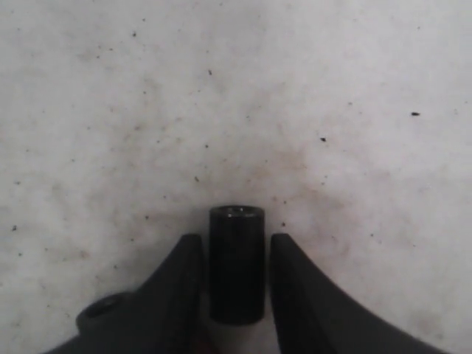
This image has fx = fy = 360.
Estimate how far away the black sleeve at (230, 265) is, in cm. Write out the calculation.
Physical span ≈ 1.7 cm
Edge pixels: (208, 265), (265, 265)
Span in pixels = 265 - 208 = 57 px
Depth = focal length * physical span / span in pixels = 360 * 1.7 / 57 = 10.7 cm
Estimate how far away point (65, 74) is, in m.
0.113
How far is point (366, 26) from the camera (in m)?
0.121
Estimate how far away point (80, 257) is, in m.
0.116
